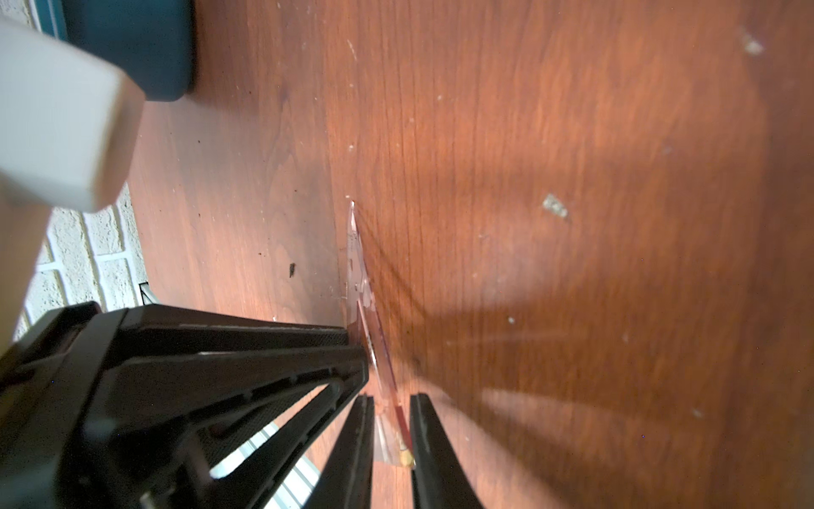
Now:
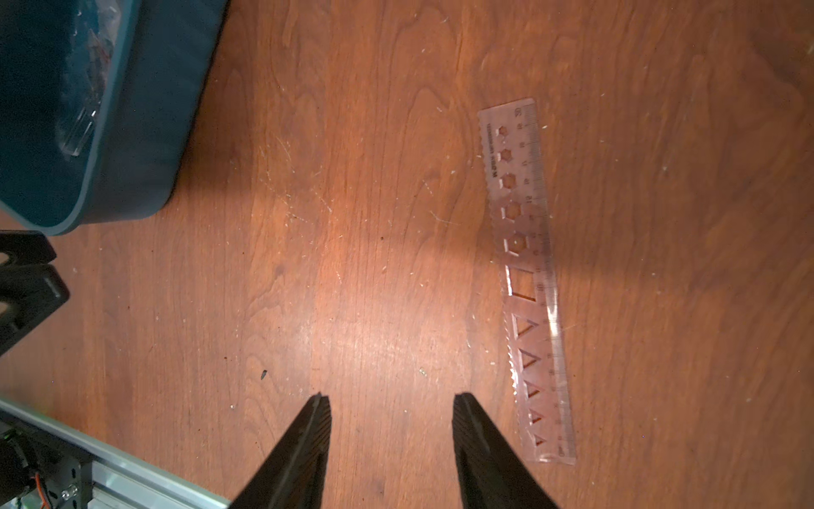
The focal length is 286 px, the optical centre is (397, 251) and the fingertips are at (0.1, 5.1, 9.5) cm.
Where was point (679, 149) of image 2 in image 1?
out of view
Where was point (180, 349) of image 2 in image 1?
[231, 252]
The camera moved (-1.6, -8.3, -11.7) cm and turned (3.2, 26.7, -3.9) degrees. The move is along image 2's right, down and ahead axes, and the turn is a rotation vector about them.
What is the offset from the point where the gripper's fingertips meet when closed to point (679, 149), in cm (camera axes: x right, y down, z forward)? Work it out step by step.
In image 1: out of view, so can't triangulate
Depth ≈ 15.1 cm
Right of the camera ≈ 15.0 cm
Down from the camera ≈ -5.0 cm
From the fingertips = (right, down, depth) - fingertips = (15.0, -5.0, 15.1) - (0.1, 5.1, 9.5) = (14.9, -10.1, 5.6) cm
Would closing now pinch that exact spot? no
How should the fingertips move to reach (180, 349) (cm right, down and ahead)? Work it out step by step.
In image 1: (231, 252)
Lens distortion: small
Corrected for the turn = (231, 252) rotated by (-3.2, -26.7, 3.9) degrees = (-41, 249)
Disparity in x = -41 - 180 = -221 px
Pixels from centre = -41 - 397 = -438 px
Depth = (focal length * move right - pixels from centre * move ahead) / disparity = (286 * (-1.6) - (-438) * (-11.7)) / (-221) = (-457.6 - 5124.6) / (-221) = -5582.2 / (-221) = 25.3 cm
Right of the camera ≈ -19.3 cm
Down from the camera ≈ 8.1 cm
From the fingertips = (right, down, depth) - fingertips = (-19.3, 8.1, 25.3) - (0.1, 5.1, 9.5) = (-19.4, 3.0, 15.8) cm
Would closing now pinch that exact spot? no
